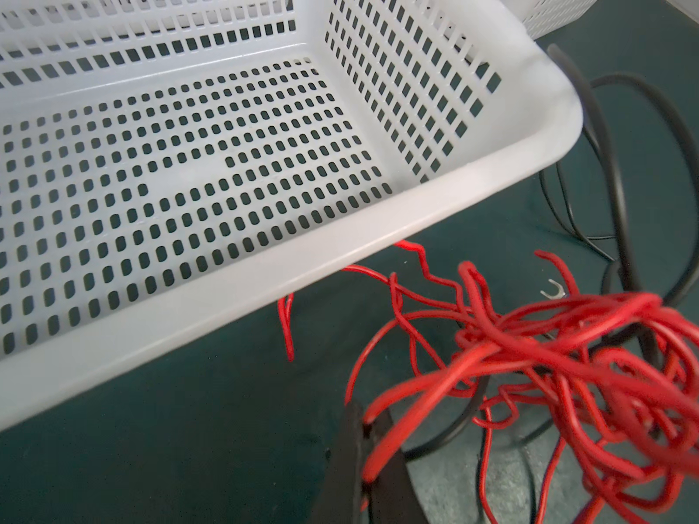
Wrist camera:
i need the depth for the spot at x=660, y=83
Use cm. 31.6 cm
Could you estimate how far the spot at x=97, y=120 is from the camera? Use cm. 21.1 cm
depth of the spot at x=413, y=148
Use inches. 8.1 in
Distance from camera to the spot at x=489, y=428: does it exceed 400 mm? no
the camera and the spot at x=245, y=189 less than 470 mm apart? yes
